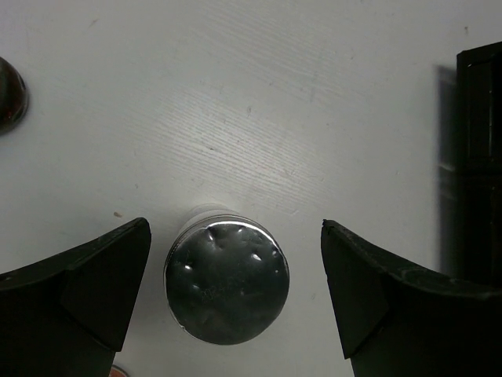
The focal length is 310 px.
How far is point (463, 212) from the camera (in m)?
0.30
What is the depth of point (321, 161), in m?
0.30
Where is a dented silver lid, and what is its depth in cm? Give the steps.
Location: (227, 280)
Edges: (201, 339), (250, 220)
Apparent span = √((250 − 201)² + (339 − 220)²) = 129 px
Physical span ≈ 5.7 cm
Distance from the camera = focal length × physical span ÷ apparent span = 310 × 5.7 ÷ 129 = 13.7 cm
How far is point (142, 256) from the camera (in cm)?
13.9
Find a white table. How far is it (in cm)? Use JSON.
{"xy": [274, 94], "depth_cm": 29.4}
